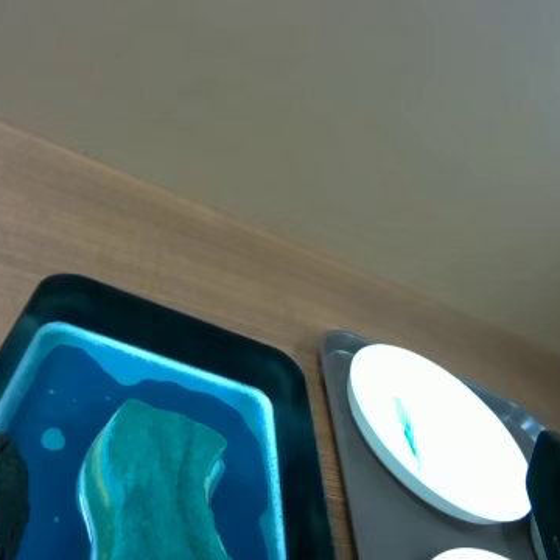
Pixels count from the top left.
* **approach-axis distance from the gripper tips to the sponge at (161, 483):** 4.2 inches.
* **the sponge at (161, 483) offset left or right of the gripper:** Left by 2.2 inches.
